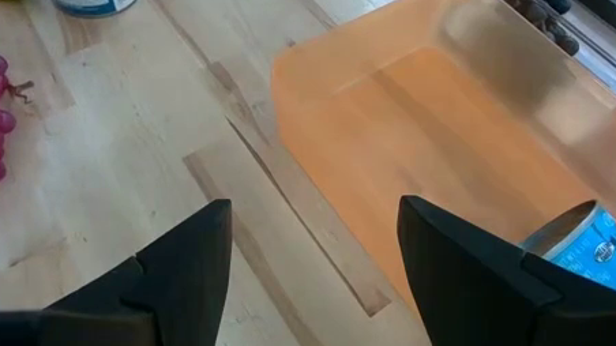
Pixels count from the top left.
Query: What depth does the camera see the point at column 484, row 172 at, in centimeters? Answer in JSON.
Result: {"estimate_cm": 33.3}
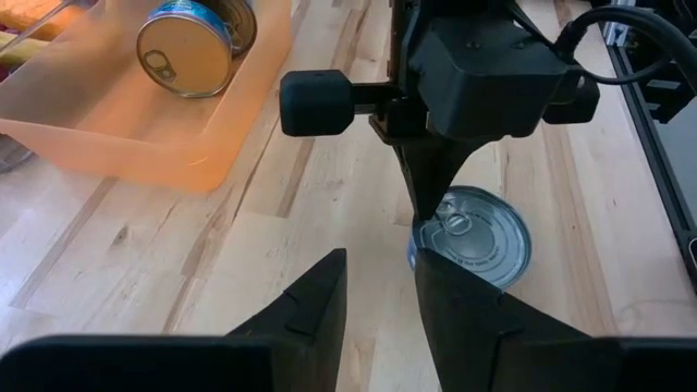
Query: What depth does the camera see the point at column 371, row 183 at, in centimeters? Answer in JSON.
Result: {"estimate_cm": 31.6}
